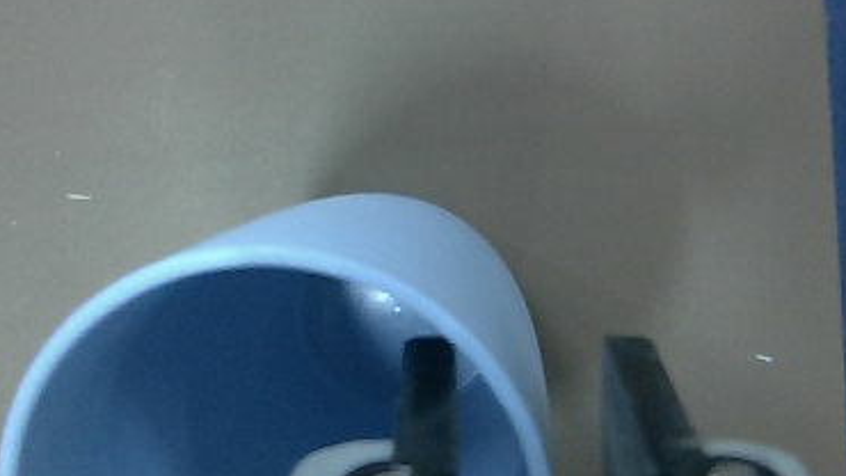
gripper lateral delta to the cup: Left 5.5 cm.
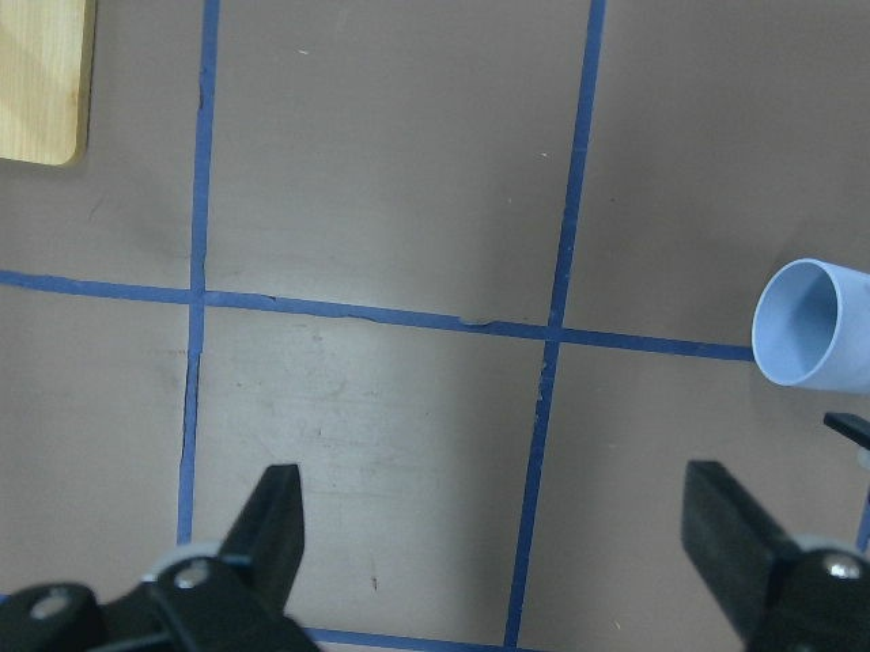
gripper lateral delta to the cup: Right 21.9 cm.
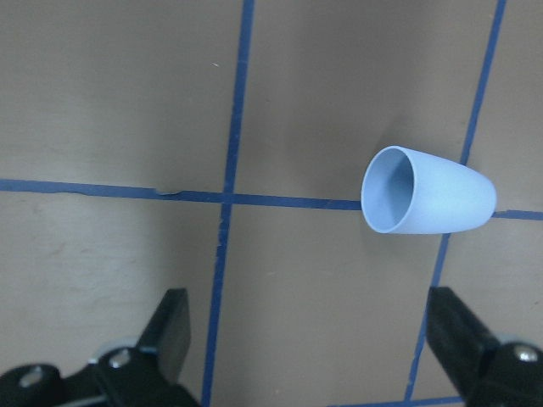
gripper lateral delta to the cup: Right 9.6 cm.
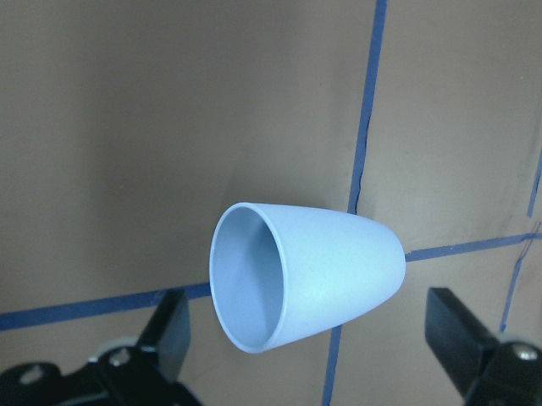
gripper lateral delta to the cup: Left 0.4 cm.
